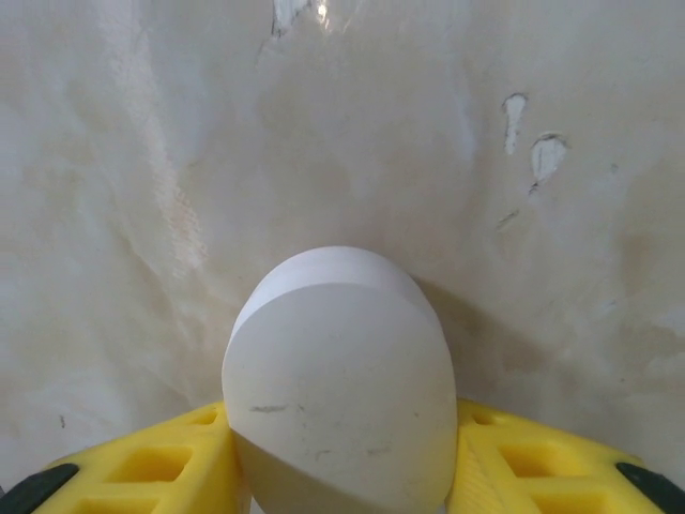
Checking: how far is the white charging case near (337,396) from my camera right now (centimetres)? Just the number.
7.2
what depth is pixel (332,212) at
Answer in centimetres. Just the number.
8.6
Which one is farther, camera-wise: pixel (46,344) or pixel (432,345)?
pixel (46,344)
what depth is pixel (127,471) at
Answer in centimetres. Just the number.
6.7
For this image, determine the depth of pixel (430,373). Answer in centimetres. Just the number.
7.3
Which has more distance from the camera: pixel (72,436) or pixel (566,135)?
pixel (72,436)
how far between pixel (430,373) and the white charging case near (337,396)
Answer in centimetres. Just the number.
1.7
